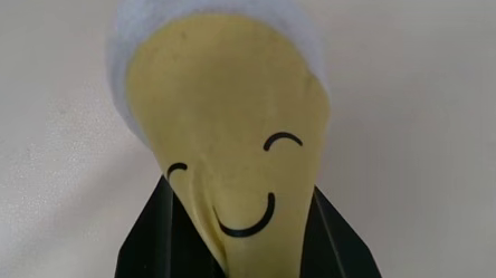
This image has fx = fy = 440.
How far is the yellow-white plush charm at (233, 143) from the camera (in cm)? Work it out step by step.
Real span ≈ 2.9 cm
Edge pixels: (167, 177), (328, 96)
Span in the image = √((328 − 167)² + (177 − 96)²) = 180 px
Distance from the camera = focal length × real span / span in the image = 440 × 2.9 / 180 = 7.1 cm
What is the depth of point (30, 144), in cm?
13.1
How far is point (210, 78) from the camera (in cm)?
6.5
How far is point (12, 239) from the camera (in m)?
0.129
